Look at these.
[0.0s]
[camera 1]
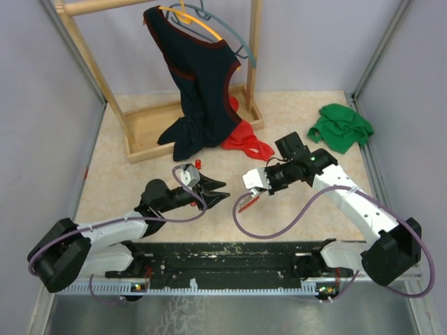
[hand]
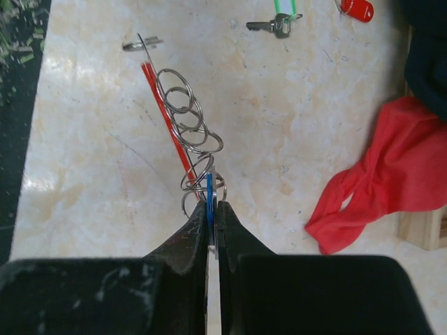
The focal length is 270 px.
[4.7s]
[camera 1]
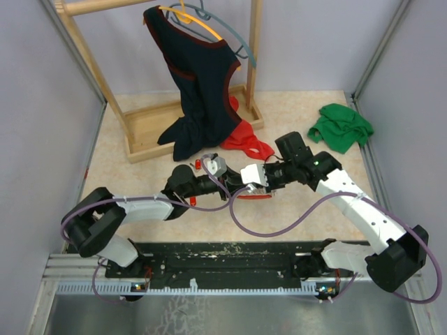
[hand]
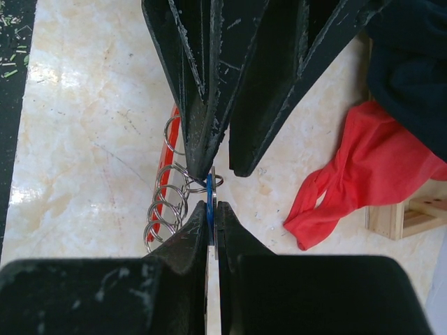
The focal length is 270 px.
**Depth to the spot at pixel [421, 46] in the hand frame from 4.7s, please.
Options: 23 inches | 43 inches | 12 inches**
12 inches

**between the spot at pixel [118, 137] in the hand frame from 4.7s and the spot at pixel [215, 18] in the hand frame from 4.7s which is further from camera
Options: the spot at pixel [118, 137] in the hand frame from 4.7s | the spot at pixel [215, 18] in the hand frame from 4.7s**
the spot at pixel [118, 137] in the hand frame from 4.7s

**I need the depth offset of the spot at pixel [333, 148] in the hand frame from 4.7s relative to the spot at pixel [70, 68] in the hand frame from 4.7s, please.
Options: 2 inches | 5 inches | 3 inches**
5 inches

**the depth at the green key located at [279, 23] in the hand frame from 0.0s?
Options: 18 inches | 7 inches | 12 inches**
12 inches

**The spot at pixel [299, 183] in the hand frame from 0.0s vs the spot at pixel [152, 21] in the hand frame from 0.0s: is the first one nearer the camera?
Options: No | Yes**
No

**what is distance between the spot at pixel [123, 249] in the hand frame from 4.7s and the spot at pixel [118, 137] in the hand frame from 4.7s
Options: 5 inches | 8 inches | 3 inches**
5 inches

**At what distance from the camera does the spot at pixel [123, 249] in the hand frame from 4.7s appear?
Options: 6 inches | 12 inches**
12 inches

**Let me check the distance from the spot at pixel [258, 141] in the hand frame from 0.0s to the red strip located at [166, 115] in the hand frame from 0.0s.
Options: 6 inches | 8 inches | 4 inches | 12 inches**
4 inches

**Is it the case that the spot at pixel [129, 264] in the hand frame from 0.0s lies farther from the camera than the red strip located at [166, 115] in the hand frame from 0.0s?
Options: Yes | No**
No

